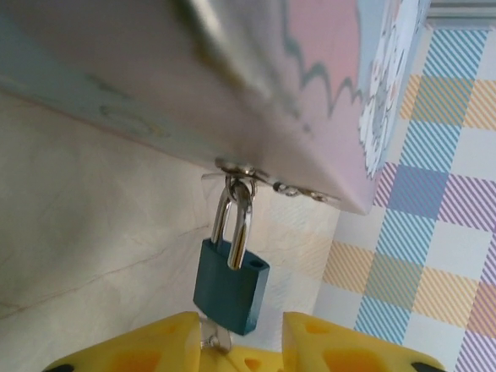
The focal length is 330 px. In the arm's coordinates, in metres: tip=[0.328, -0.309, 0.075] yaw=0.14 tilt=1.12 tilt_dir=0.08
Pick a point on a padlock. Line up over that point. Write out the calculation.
Padlock: at (232, 275)
Going straight down, the gripper lands at: (98, 274)
Gap right in the image: about 0.012 m
Gap up in the image: about 0.007 m
Image right, in the arm's axes = (cos(yaw), sin(yaw)) = (cos(0.14), sin(0.14)) = (0.990, 0.140)
Image up, in the arm's axes = (-sin(yaw), cos(yaw)) = (-0.140, 0.990)
Move = gap right * image right + gap up * image up = 0.012 * (0.990, 0.140) + 0.007 * (-0.140, 0.990) = (0.011, 0.009) m
New position = tip + move = (0.328, -0.309) + (0.011, 0.009) = (0.339, -0.300) m
Length of the move = sqrt(0.011^2 + 0.009^2) = 0.014 m
Lined up already (within 0.02 m)? 0.014 < 0.02, so yes
